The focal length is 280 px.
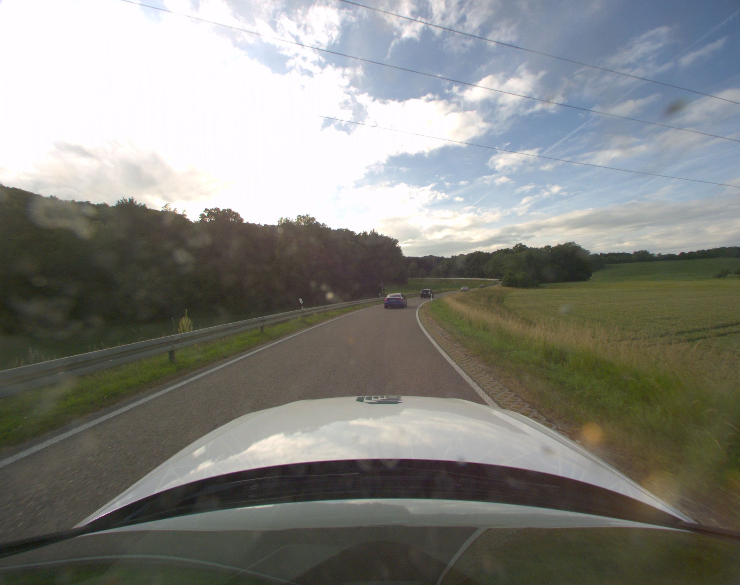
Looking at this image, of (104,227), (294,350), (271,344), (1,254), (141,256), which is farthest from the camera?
(141,256)

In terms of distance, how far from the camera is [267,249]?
68.5 metres

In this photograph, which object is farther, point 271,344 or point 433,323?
point 433,323

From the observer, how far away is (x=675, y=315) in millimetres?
30077

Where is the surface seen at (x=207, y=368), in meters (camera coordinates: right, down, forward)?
(-3.53, 1.61, 5.82)

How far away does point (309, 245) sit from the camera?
6805 centimetres

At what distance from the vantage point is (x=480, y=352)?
7.05m

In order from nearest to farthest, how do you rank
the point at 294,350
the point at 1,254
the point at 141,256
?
the point at 294,350, the point at 1,254, the point at 141,256

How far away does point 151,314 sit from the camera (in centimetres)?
5207

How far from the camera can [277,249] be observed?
73.2 m

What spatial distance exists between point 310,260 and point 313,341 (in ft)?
221

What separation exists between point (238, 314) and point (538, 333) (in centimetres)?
6393

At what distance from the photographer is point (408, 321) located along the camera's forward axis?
1464 cm

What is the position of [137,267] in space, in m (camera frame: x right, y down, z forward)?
(-46.71, -4.60, 54.48)

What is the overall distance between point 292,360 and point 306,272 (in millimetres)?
65398

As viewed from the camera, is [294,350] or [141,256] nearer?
[294,350]

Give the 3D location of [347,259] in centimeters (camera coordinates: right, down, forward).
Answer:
(-791, -880, 7791)

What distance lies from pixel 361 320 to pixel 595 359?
11.6 metres

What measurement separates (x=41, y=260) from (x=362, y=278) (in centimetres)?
6113

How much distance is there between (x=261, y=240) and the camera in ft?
220

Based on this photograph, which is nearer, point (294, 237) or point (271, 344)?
point (271, 344)

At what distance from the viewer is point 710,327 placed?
2481 cm

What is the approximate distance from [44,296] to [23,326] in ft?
19.2
